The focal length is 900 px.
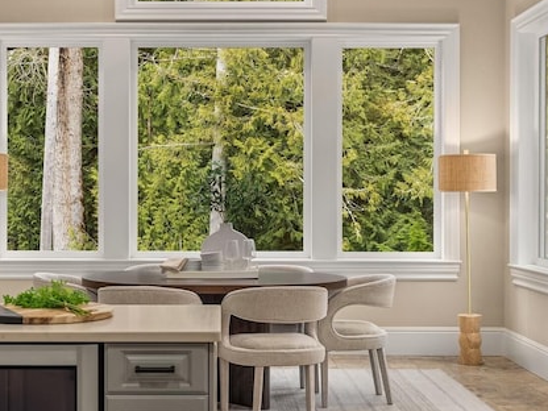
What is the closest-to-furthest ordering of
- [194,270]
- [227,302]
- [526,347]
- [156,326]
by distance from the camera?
[156,326] < [227,302] < [194,270] < [526,347]

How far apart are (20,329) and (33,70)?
4678mm

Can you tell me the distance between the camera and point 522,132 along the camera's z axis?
6.74 metres

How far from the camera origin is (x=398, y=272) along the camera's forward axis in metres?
7.00

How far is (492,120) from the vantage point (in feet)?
23.1

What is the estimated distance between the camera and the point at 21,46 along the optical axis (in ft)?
22.7

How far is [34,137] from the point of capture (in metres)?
6.99

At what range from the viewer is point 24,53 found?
6.97m

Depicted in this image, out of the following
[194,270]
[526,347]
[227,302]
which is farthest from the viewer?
[526,347]

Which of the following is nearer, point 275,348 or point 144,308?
point 144,308

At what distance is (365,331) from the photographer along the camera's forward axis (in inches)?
208

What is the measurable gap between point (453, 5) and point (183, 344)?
502cm

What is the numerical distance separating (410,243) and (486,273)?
62 cm

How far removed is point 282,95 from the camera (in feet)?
23.3

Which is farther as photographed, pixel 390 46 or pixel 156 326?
pixel 390 46

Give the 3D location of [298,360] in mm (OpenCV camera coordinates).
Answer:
(123, 789, 4631)

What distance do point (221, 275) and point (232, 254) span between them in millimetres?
363

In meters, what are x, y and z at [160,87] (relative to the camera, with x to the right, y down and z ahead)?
(-0.89, -0.93, 7.06)

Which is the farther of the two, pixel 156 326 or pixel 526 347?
pixel 526 347

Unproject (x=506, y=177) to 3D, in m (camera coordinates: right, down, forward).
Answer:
(1.77, -0.22, 7.00)

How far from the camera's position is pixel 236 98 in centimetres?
705

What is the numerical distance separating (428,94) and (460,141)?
17.6 inches

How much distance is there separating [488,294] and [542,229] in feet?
2.45
